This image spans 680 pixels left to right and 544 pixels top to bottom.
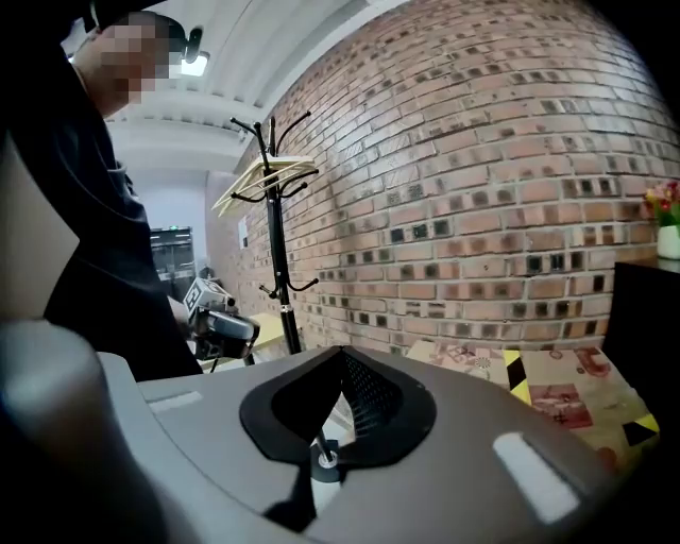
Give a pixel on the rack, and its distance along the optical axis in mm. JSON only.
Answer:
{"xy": [277, 250], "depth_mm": 509}

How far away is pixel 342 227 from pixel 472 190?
465 millimetres

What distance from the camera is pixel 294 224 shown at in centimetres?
86.3

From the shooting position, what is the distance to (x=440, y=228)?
407 mm

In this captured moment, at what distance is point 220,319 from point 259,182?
378 millimetres

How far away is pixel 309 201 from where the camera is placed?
757mm

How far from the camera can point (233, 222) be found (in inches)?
70.32

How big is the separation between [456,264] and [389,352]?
1.318ft

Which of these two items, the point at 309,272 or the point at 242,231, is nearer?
the point at 309,272

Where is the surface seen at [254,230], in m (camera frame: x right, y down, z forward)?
(-0.768, -0.344, 1.281)

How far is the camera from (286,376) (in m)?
0.06

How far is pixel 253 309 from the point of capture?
62.92 inches

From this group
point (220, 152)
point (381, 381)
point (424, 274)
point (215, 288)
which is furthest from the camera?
point (220, 152)

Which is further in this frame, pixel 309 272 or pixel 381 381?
pixel 309 272

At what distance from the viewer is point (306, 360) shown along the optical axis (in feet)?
0.27

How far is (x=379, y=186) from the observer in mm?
510

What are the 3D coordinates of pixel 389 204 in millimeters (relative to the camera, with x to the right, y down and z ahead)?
(157, -215, 499)

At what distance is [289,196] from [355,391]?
53.6cm
